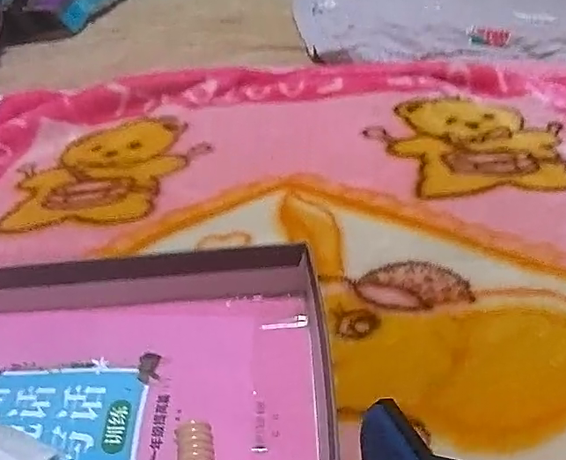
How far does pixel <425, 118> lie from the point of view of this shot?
About 55.8cm.

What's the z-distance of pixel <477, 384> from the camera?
About 28.1cm.

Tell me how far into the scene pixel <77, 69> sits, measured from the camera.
About 89.2cm.

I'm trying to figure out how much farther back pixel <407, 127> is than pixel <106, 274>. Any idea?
About 20.0cm.

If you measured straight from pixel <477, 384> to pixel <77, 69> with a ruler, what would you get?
About 85.8cm.

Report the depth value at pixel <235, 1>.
About 119.3cm.

